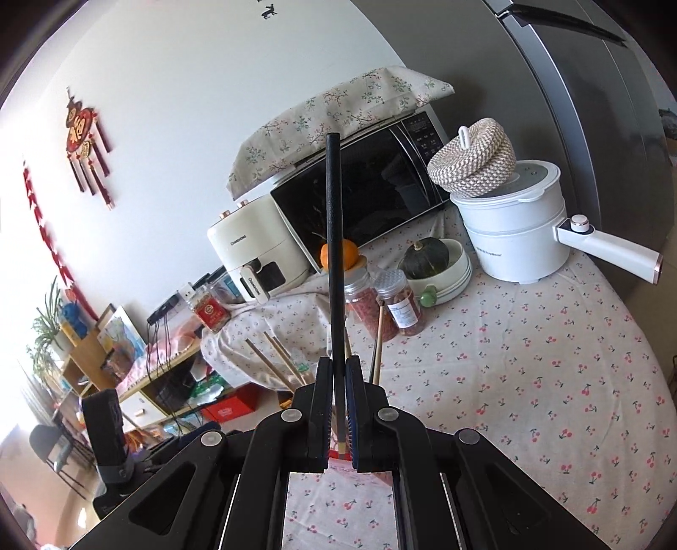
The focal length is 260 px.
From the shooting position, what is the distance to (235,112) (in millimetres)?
736

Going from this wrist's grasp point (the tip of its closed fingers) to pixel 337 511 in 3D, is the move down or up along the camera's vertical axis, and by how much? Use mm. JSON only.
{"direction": "down", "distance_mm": 246}

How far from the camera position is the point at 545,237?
0.325 m

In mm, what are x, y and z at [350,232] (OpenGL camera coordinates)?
(24, 164, -640)

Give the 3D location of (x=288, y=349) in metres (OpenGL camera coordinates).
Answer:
(-0.156, -0.155, -0.764)

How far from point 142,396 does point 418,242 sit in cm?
135.4

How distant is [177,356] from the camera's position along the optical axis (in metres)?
0.854

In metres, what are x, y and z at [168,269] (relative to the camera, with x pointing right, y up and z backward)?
(-0.767, 0.125, -0.975)

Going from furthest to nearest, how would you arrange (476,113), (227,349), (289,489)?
(227,349), (476,113), (289,489)

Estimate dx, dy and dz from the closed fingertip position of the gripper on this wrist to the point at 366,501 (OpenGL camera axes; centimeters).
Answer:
(3.2, -22.5, -12.8)

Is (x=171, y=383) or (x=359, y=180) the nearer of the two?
(x=359, y=180)

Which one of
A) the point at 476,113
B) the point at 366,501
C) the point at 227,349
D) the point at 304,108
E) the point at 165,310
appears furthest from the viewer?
the point at 165,310

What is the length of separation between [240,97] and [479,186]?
90.1 cm

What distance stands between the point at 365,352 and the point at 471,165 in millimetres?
394

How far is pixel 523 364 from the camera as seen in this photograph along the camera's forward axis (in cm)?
29.6

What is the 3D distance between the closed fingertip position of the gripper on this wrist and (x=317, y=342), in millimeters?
656

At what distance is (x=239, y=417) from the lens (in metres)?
1.055

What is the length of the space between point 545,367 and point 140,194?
1.379 m

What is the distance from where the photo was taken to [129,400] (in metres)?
0.964

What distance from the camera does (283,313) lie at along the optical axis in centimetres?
72.9

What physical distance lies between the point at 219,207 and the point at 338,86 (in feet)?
2.139

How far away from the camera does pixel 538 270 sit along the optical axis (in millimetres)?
364

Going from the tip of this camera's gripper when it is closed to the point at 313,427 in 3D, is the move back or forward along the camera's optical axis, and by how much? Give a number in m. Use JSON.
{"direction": "back", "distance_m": 0.054}

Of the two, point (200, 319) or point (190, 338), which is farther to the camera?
point (190, 338)

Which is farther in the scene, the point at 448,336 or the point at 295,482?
the point at 448,336

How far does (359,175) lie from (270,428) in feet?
1.996

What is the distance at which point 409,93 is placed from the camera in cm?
45.9
